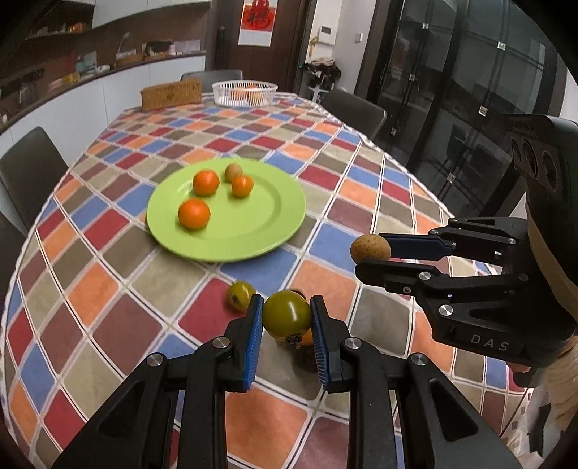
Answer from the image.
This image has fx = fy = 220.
The distance from the surface at (271, 57) to the surface at (347, 419) is 263.9 centimetres.
The estimated distance from the surface at (418, 76) to the surface at (296, 245) is 173.2 centimetres.
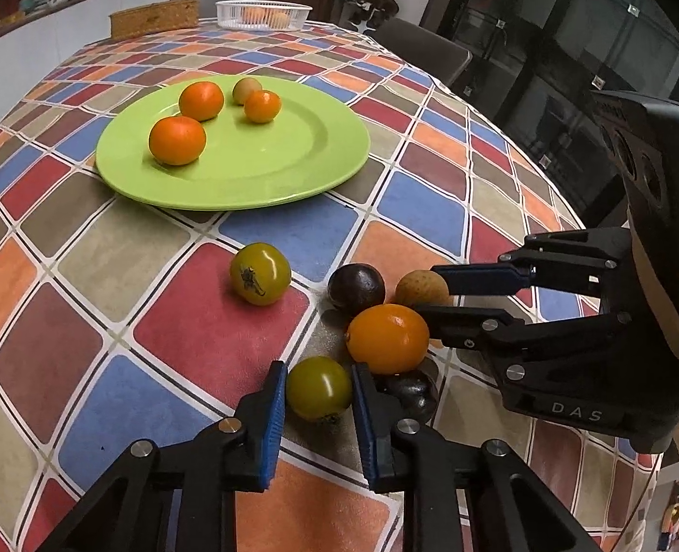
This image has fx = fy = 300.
The distance from the surface at (299, 339) to the surface at (212, 314) is 4.4 centimetres.
The estimated distance from the surface at (300, 69) to the surface at (70, 246) is 38.8 centimetres.
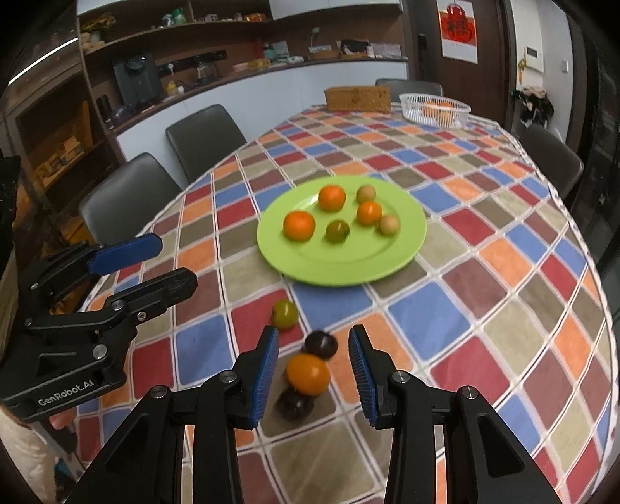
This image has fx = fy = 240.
The distance from the surface at (365, 445) to the surface at (143, 196) is 94.0 centimetres.
The estimated distance from the surface at (206, 200) to the surface at (420, 121) is 69.6 centimetres.
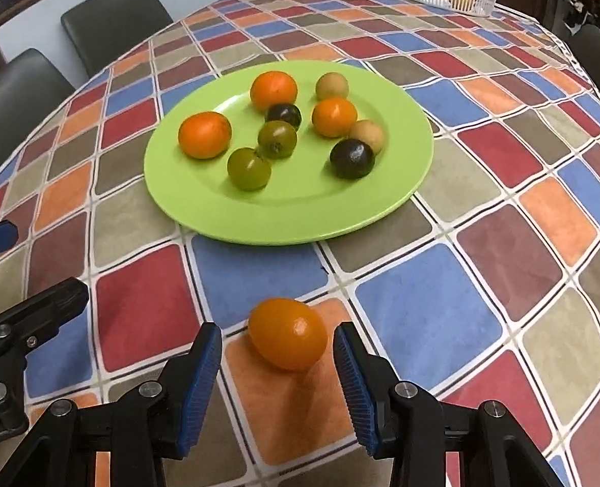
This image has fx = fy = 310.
The distance from the surface at (316, 35) to the surface at (87, 98) is 35.4 centimetres.
The estimated distance from the surface at (356, 132) to the surface at (339, 43) is 24.1 centimetres.
